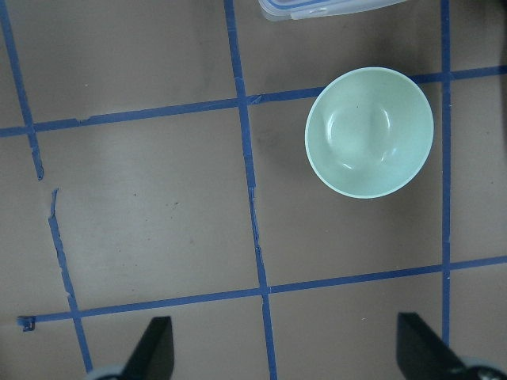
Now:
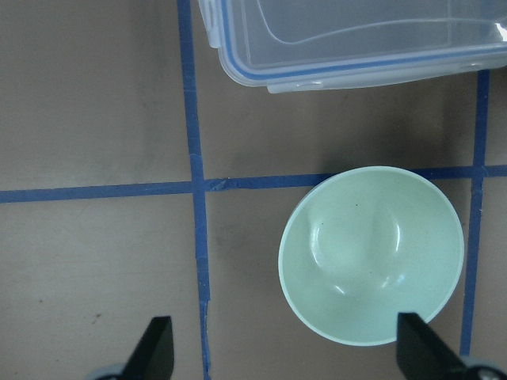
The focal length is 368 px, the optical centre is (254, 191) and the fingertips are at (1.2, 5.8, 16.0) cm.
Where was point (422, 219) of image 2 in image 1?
[404, 110]
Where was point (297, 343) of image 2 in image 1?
[321, 215]
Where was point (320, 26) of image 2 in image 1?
out of view
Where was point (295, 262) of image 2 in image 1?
[316, 146]
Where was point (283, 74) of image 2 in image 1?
[301, 3]
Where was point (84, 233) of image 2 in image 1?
[163, 142]
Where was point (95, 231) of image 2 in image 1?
[171, 140]
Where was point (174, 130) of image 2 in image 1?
[222, 60]
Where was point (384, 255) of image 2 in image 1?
[379, 141]
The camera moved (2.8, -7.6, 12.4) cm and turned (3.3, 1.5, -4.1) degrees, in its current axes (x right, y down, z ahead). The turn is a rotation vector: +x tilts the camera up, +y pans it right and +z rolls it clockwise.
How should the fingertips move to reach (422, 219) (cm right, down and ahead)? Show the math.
In image 1: (404, 110)
Lens distortion: small
With the camera's turn undone = (404, 110) rotated by (-3.3, -1.5, 4.1) degrees = (396, 143)
Disparity in y = 143 - 219 = -76 px
Pixels from centre = 143 - 191 = -48 px
Depth = (focal length × move down - pixels from centre × move ahead) / disparity = (368 × (-7.6) - (-48) × 12.4) / (-76) = (-2796.8 - (-595.2)) / (-76) = -2201.6 / (-76) = 29.0 cm
Right of the camera = (x - centre x) × depth / focal length = (422 - 254) × 29.0 / 368 = 13.2 cm
Down from the camera = (y - centre y) × depth / focal length = (219 - 191) × 29.0 / 368 = 2.2 cm
Offset = (right, down, depth) - fingertips = (13.2, 2.2, 29.0) - (1.2, 5.8, 16.0) = (12.0, -3.6, 13.0) cm
Is that point where the fingertips would close? no
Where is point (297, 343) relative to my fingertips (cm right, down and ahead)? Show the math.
In image 1: (321, 215)
Lens distortion: small
With the camera's turn undone = (321, 215) rotated by (-3.3, -1.5, 4.1) degrees = (309, 241)
Disparity in y = 241 - 343 = -102 px
Pixels from centre = 241 - 191 = 50 px
Depth = (focal length × move down - pixels from centre × move ahead) / disparity = (368 × (-7.6) - 50 × 12.4) / (-102) = (-2796.8 - 620) / (-102) = -3416.8 / (-102) = 33.5 cm
Right of the camera = (x - centre x) × depth / focal length = (297 - 254) × 33.5 / 368 = 3.9 cm
Down from the camera = (y - centre y) × depth / focal length = (343 - 191) × 33.5 / 368 = 13.8 cm
Offset = (right, down, depth) - fingertips = (3.9, 13.8, 33.5) - (1.2, 5.8, 16.0) = (2.7, 8.0, 17.5) cm
Is that point where the fingertips would close? no
